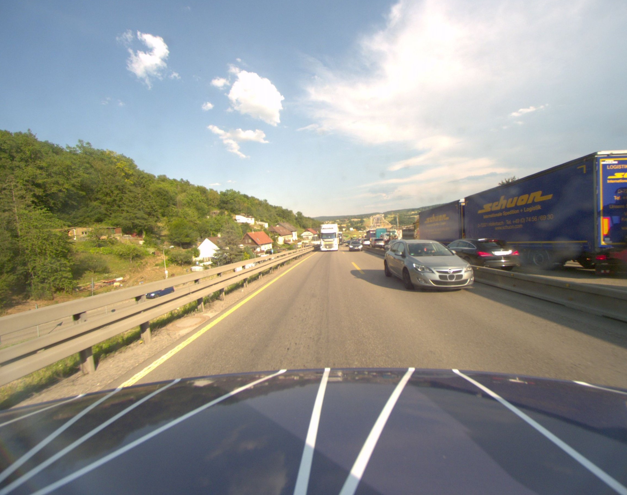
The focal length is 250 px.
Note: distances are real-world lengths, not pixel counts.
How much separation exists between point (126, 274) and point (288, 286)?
51.5 m

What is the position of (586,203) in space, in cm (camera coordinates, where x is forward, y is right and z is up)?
(771, 911, 144)

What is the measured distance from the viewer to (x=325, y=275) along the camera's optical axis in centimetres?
1171

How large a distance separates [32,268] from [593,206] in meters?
50.4

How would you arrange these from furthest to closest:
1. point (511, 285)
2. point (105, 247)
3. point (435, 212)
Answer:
point (105, 247) > point (435, 212) > point (511, 285)

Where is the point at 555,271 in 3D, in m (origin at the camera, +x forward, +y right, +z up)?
(10.06, 10.40, -1.02)

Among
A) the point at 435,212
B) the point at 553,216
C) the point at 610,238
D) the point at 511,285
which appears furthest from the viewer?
the point at 435,212

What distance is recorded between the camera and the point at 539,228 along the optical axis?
961 cm

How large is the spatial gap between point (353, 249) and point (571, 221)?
25185 mm

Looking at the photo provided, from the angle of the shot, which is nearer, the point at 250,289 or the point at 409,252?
the point at 250,289

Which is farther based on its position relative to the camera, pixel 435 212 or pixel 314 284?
pixel 435 212

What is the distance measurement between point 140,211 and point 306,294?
7200cm

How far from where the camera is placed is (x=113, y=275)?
1846 inches

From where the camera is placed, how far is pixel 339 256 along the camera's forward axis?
81.4 ft

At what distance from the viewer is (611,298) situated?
18.6ft

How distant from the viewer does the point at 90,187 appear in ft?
219

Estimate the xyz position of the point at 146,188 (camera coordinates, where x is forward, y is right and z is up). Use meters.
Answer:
(66.50, -42.53, 15.18)

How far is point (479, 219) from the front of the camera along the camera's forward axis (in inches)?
541

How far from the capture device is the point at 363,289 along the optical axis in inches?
319

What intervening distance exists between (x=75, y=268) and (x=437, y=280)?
57643 mm

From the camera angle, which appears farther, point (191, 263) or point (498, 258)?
point (191, 263)

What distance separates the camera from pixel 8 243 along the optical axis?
3004 cm

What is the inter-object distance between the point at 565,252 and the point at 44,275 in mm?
50563
